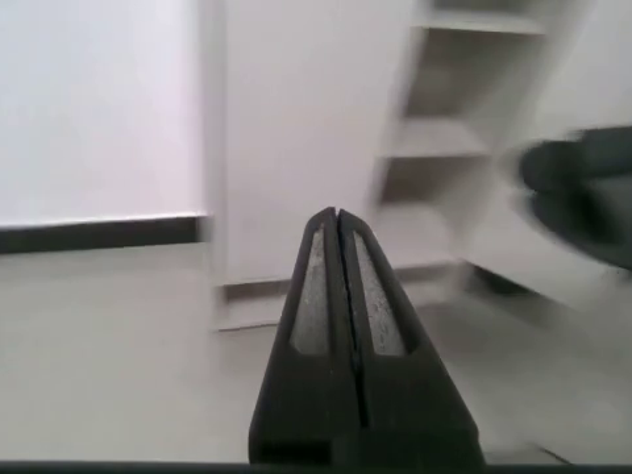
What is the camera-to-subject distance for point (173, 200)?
2.176 feet

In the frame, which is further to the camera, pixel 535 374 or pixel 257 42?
pixel 535 374

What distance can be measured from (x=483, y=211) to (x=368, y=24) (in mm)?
314

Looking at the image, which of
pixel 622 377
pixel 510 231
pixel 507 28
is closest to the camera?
pixel 507 28

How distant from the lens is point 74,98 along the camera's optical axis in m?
0.531

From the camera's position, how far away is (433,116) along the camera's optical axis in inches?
25.06

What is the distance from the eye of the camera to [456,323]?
72.1 centimetres

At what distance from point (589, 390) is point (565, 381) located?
0.124 ft

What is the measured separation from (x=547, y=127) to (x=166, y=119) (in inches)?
18.81

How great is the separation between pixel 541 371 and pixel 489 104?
0.424 meters

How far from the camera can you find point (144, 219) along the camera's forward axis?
0.667 metres

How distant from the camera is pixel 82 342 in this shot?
584 mm

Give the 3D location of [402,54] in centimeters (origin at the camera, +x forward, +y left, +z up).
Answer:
(40.6, -8.0, 17.1)

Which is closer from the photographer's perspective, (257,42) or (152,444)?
(257,42)

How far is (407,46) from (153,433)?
523mm

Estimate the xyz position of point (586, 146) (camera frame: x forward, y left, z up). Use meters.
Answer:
(0.240, -0.148, 0.049)

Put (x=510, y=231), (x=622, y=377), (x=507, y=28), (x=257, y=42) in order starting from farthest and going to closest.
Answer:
(x=622, y=377) → (x=510, y=231) → (x=507, y=28) → (x=257, y=42)

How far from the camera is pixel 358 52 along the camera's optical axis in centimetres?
39.3

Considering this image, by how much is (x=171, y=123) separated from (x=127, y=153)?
0.078 metres

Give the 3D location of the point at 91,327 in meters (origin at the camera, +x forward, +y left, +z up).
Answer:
(0.602, 0.323, -0.130)

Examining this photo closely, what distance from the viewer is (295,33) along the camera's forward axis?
0.365 meters

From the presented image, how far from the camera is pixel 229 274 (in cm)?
53.7
